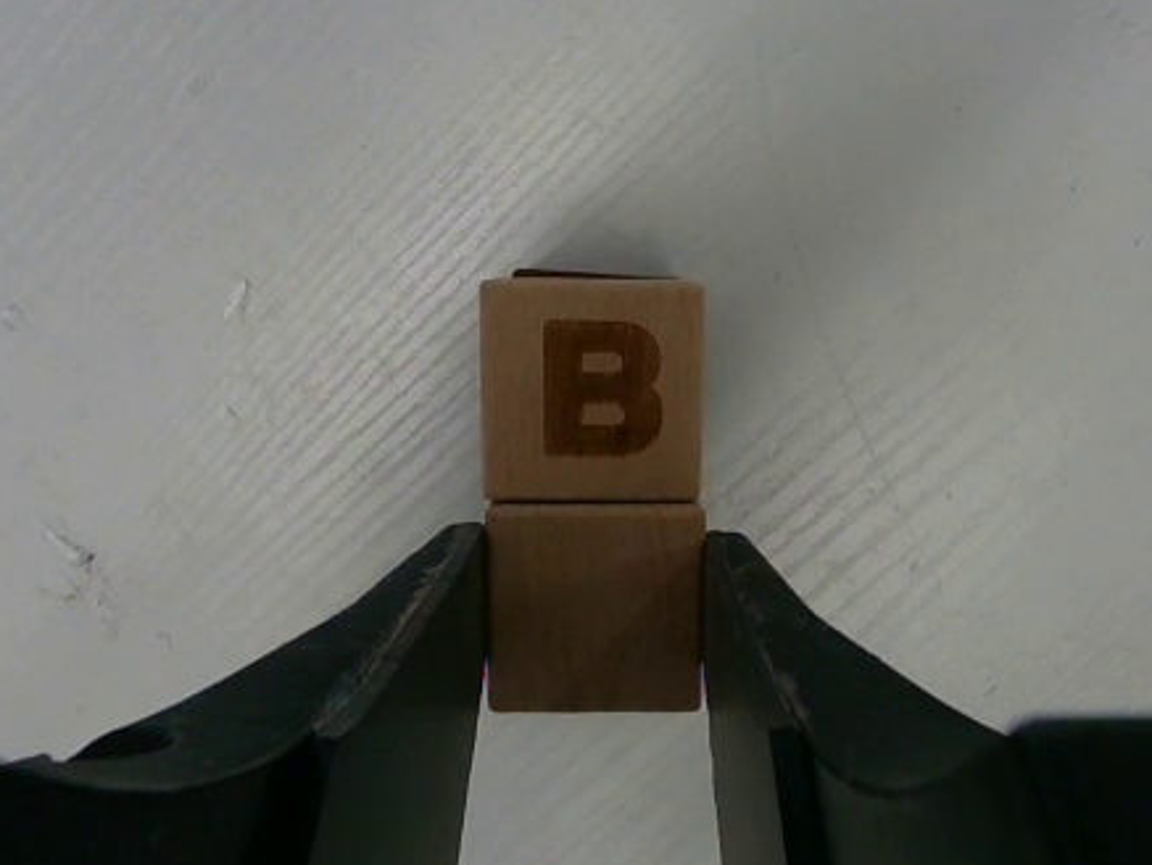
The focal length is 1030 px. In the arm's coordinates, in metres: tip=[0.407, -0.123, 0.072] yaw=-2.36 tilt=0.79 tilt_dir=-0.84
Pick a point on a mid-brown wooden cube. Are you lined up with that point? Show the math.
Mid-brown wooden cube: pixel (589, 584)
Spot straight below the gripper: (597, 552)
Gap right in the picture ≈ -0.001 m
Gap up in the picture ≈ -0.001 m
Picture right, in the arm's axes = (cos(yaw), sin(yaw)) = (cos(-2.36), sin(-2.36)) = (-0.710, -0.704)
Picture up, in the arm's axes = (-sin(yaw), cos(yaw)) = (0.704, -0.710)
Move = gap right × picture right + gap up × picture up = -0.001 × (-0.710, -0.704) + (-0.001) × (0.704, -0.710) = (0.000, 0.001) m
New position = tip + move = (0.407, -0.123) + (0.000, 0.001) = (0.407, -0.122) m
Distance to move = √(0.000² + 0.001²) = 0.001 m
Lined up (within 0.02 m)? 0.001 < 0.02, so yes
